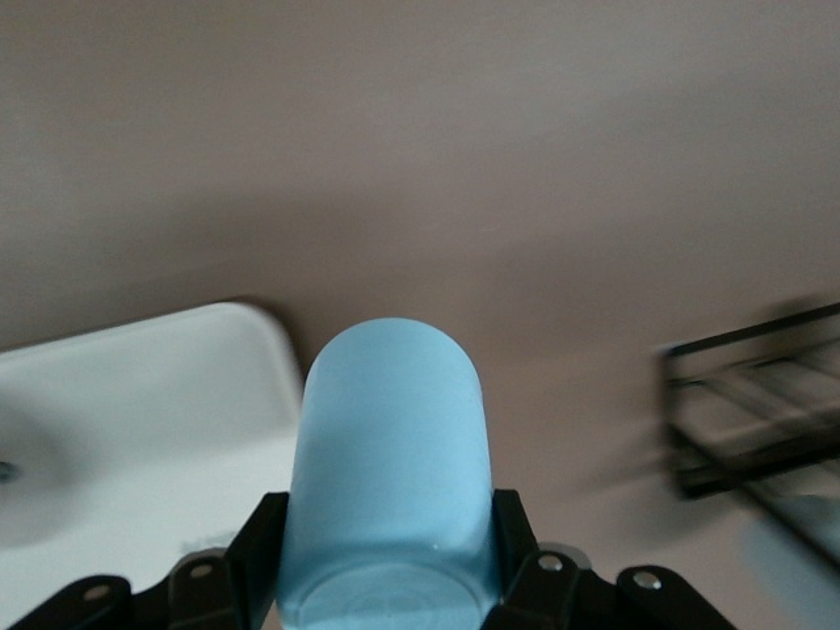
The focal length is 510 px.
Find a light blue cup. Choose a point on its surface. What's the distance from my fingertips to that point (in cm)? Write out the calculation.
Where the fingertips would meet: at (392, 513), depth ~ 16.4 cm
Light blue cup: at (389, 547), depth ~ 12.0 cm
Forward = object depth - fingertip depth = 12.0 - 16.4 = -4.4 cm
Right of the fingertips ~ 0.2 cm
Down from the fingertips ~ -0.9 cm
Distance = sqrt(forward**2 + right**2 + down**2) = sqrt((-4.4)**2 + 0.2**2 + (-0.9)**2) = 4.5 cm
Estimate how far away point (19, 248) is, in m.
0.289
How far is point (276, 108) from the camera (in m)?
0.286
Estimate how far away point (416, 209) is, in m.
0.315
